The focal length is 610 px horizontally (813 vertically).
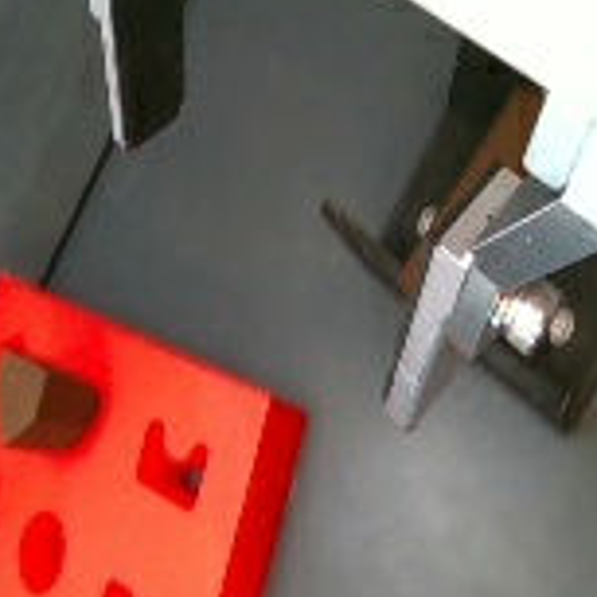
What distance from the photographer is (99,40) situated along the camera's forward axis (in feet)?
1.40

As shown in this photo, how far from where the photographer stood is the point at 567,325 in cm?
29.6

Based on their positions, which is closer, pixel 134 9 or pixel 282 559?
pixel 134 9

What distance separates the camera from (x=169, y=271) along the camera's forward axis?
1.340 feet

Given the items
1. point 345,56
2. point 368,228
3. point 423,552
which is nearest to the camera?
point 423,552

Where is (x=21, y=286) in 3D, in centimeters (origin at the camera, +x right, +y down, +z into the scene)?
(-18.6, -0.6, 39.4)

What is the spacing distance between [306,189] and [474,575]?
188 mm

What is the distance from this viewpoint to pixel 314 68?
392 mm

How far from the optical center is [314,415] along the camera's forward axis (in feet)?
1.15

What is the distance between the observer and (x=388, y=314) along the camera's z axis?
1.128ft

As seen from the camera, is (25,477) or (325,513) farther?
(25,477)

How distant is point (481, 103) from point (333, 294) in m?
0.11

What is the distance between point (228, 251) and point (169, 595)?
0.538ft

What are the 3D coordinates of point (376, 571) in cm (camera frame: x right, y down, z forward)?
(4.1, 10.8, 32.0)

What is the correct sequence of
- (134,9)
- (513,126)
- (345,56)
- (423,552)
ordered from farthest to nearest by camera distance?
(345,56)
(423,552)
(513,126)
(134,9)

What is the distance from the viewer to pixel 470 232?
0.10m

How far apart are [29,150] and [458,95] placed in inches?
11.46

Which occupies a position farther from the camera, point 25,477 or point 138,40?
point 25,477

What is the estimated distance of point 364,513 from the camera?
12.93 inches

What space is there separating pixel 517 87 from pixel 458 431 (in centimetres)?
12.9

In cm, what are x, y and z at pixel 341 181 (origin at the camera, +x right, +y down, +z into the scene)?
(2.4, -5.1, 37.0)

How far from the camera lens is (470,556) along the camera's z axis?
0.30m

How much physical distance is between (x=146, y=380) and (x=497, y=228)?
0.27m
